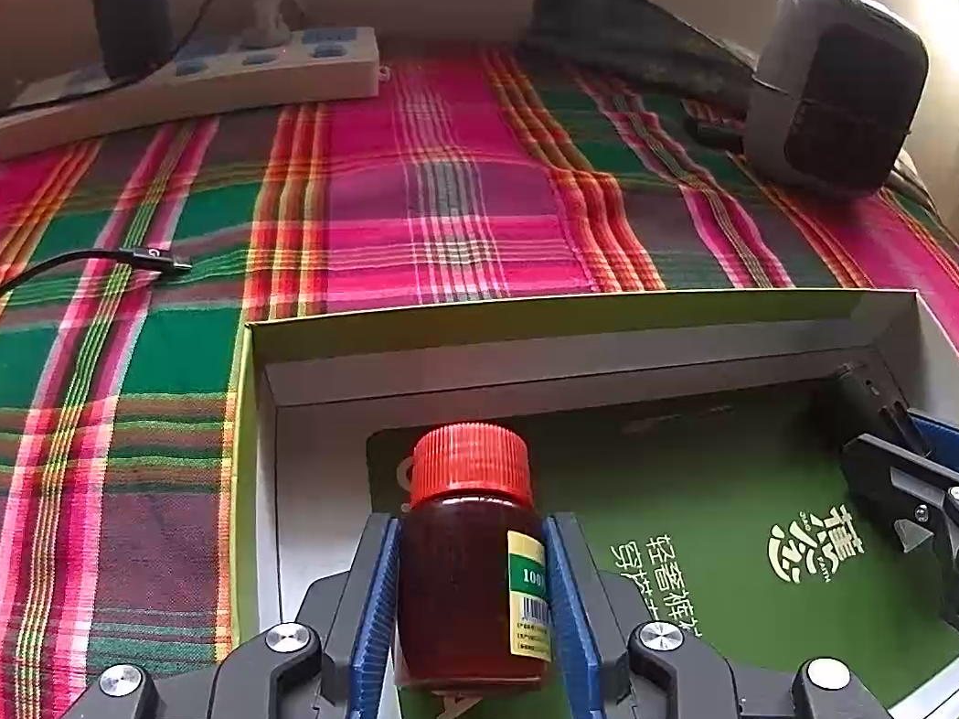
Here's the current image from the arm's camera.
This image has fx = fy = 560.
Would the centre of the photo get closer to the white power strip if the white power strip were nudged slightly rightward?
Yes
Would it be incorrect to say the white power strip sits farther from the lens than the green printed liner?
No
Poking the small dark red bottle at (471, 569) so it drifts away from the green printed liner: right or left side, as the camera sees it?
Right
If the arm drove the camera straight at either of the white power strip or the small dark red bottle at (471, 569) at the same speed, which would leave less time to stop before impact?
The small dark red bottle
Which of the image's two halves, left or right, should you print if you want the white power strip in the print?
Left
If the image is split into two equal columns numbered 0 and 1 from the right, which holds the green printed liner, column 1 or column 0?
Column 0
